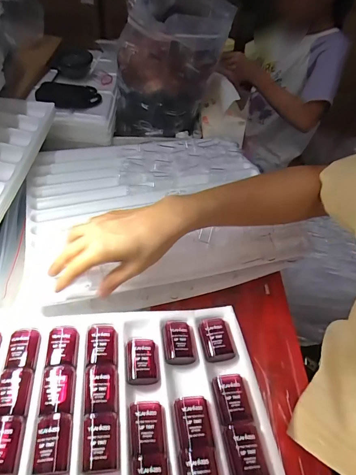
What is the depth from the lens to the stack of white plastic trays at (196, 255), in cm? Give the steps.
Edges: (33, 265), (303, 224)
True size across the view ≈ 43.7 cm
Apparent size = sqrt((303 - 33)^2 + (265 - 224)^2) = 273 px
Focal length ≈ 320 px
Depth = focal length * true size / apparent size = 320 * 43.7 / 273 = 51.2 cm
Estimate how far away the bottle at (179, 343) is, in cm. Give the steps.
Edges: (179, 320), (179, 365)
True size across the view ≈ 4.9 cm
Apparent size = 365 - 320 = 45 px
Depth = focal length * true size / apparent size = 320 * 4.9 / 45 = 34.8 cm
